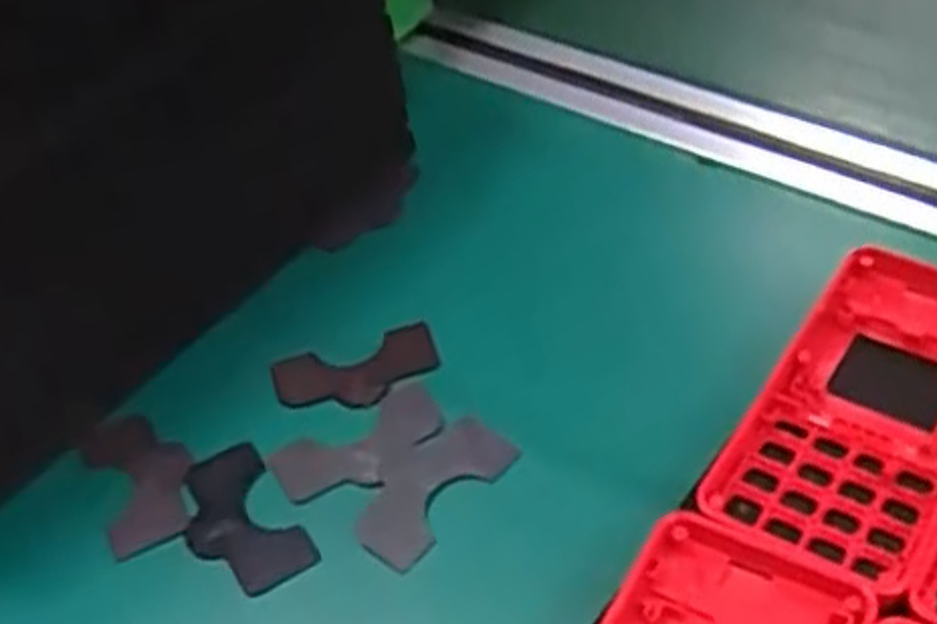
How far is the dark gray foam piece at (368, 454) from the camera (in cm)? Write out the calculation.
Edges: (283, 490), (438, 407)
Real size ≈ 5.8 cm
Apparent size = √((438 - 283)² + (490 - 407)²) = 176 px
Focal length ≈ 1150 px
Depth = focal length · real size / apparent size = 1150 · 5.8 / 176 = 37.9 cm
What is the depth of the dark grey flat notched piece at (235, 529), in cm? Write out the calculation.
Edges: (200, 462), (278, 586)
Real size ≈ 4.6 cm
Apparent size = √((278 - 200)² + (586 - 462)²) = 146 px
Depth = focal length · real size / apparent size = 1150 · 4.6 / 146 = 36.2 cm
